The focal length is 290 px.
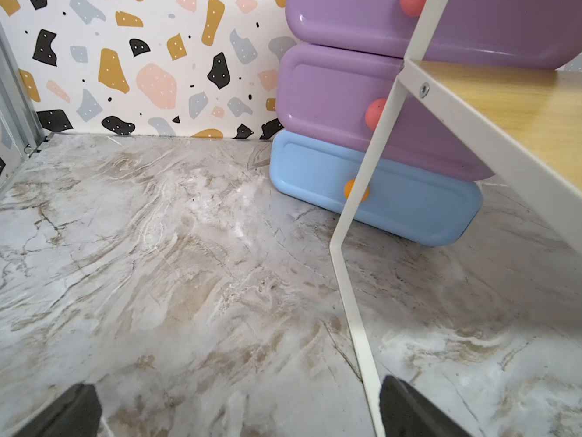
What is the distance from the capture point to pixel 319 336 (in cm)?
23.7

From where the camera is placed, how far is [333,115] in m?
0.289

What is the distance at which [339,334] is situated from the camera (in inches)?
9.53

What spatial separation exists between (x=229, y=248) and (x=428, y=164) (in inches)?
7.57

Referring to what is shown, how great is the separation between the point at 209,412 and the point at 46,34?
18.31 inches

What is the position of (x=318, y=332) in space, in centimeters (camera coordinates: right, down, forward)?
(1.9, 8.5, 23.9)

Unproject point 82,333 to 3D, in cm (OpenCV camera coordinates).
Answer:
(-15.8, 8.2, 19.7)

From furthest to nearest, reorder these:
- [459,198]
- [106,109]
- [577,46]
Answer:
[106,109]
[459,198]
[577,46]

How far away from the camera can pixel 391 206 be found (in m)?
0.317

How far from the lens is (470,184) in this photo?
0.929 ft

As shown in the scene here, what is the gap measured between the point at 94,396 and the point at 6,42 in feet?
1.571

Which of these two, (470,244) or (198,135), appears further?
(198,135)

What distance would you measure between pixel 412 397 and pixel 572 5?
233 mm

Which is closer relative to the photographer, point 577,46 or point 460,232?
point 577,46

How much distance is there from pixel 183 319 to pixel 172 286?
1.32 inches

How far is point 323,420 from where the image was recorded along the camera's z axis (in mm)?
194

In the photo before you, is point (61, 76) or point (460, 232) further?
point (61, 76)

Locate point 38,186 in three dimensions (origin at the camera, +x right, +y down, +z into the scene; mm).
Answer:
(-299, -36, 304)

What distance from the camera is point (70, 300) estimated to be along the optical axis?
0.213 metres

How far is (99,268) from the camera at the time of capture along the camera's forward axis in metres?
0.240

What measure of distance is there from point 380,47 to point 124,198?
286mm

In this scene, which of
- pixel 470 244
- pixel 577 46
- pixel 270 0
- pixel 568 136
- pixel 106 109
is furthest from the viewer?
pixel 106 109

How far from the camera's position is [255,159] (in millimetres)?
418
